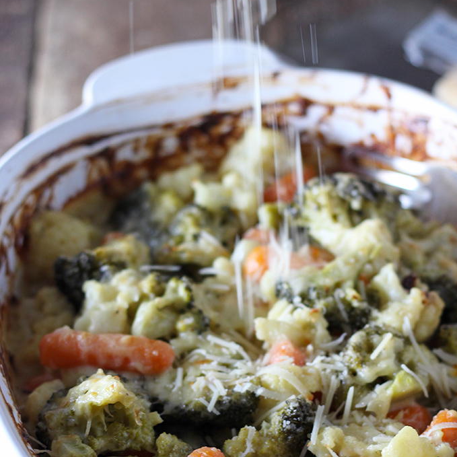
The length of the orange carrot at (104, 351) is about 5.0 centimetres.
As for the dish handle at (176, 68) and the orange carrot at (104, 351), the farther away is the dish handle.
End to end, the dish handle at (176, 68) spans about 8.9 centimetres.
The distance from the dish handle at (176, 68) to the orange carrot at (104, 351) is 17.3 centimetres.
